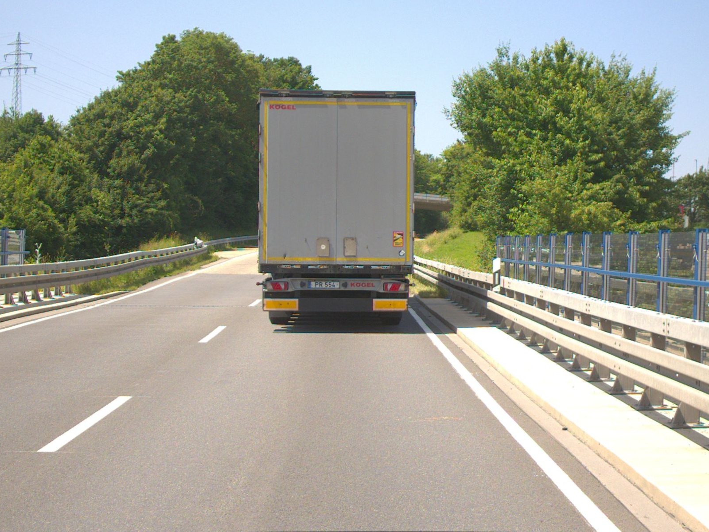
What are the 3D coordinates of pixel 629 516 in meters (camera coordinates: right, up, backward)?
(1.53, -1.38, -8.43)

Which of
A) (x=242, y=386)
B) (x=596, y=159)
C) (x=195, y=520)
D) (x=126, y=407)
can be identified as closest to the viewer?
(x=195, y=520)

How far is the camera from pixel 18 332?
2431cm

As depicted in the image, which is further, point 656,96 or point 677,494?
point 656,96

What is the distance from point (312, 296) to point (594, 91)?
3155 centimetres

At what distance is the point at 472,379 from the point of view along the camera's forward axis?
54.9 feet

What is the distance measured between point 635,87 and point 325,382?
4312cm

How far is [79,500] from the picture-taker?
28.6ft

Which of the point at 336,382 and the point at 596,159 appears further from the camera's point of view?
the point at 596,159

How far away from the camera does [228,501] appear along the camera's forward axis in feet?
29.0

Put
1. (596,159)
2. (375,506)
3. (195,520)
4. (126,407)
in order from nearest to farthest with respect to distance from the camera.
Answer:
(195,520) < (375,506) < (126,407) < (596,159)

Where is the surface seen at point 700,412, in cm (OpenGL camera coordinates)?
(266, -112, -1166)

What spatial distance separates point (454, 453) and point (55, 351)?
10.5 metres

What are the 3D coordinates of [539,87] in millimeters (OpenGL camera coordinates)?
(6993, 6724, -57492)

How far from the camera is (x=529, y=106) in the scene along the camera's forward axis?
189 feet

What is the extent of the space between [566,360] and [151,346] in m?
6.27

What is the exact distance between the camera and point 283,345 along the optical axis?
2185cm

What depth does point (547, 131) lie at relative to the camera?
54769 mm

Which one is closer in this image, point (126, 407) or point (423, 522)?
point (423, 522)

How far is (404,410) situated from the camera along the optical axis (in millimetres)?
13764

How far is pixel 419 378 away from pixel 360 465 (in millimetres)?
6786

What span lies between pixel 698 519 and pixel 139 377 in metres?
9.79

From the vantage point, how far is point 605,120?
54.2 metres
